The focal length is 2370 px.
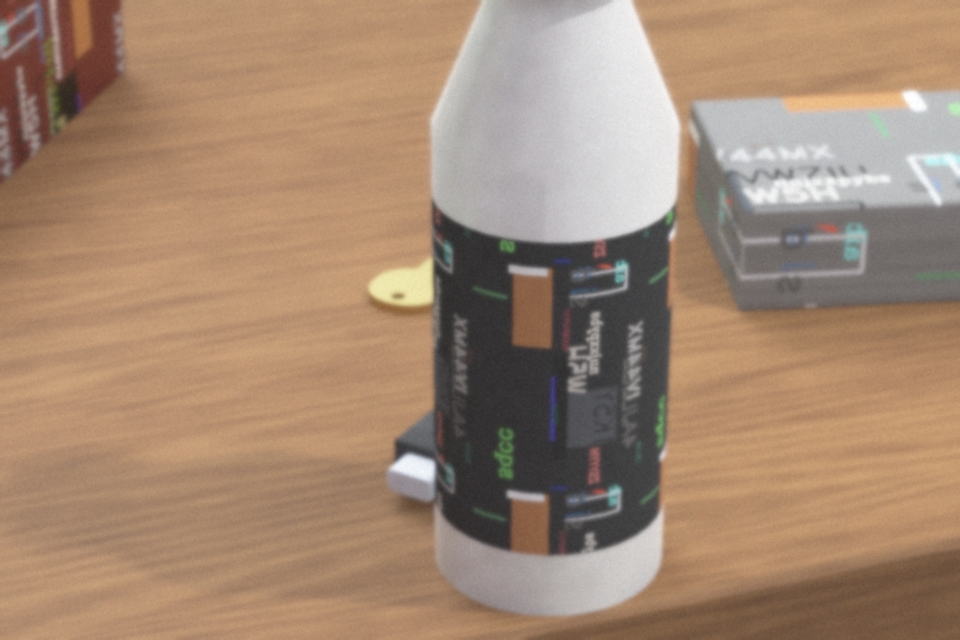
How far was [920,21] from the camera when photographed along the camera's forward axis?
0.81 metres

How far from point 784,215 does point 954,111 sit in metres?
0.09

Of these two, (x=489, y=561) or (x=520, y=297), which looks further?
(x=489, y=561)

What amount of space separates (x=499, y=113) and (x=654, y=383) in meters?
0.07

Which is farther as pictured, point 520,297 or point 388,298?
point 388,298

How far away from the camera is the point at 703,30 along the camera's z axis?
2.633 ft

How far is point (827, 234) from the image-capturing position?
0.61 meters

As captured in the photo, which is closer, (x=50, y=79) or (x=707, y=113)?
(x=707, y=113)

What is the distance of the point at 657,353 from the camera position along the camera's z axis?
48.0 centimetres

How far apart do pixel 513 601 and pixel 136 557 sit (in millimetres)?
84

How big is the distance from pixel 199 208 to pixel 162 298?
0.06 metres

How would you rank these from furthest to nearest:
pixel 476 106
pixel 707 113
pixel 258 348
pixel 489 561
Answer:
pixel 707 113, pixel 258 348, pixel 489 561, pixel 476 106

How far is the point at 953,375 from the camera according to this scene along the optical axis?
0.59 meters

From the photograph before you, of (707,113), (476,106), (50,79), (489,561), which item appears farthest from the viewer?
(50,79)

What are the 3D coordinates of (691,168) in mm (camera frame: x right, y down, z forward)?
(60, -43, 674)

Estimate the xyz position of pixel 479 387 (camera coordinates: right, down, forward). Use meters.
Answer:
(0.000, 0.014, 0.475)

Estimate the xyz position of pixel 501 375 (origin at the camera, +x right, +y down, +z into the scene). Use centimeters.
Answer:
(0.4, 1.1, 47.1)

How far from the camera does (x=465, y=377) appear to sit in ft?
1.57

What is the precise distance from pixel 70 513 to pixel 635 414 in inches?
5.33

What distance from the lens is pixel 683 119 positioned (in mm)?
733

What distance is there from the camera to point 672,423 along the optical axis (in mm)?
566

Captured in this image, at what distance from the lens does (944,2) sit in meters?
0.83

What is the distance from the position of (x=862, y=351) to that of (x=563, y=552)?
0.467ft
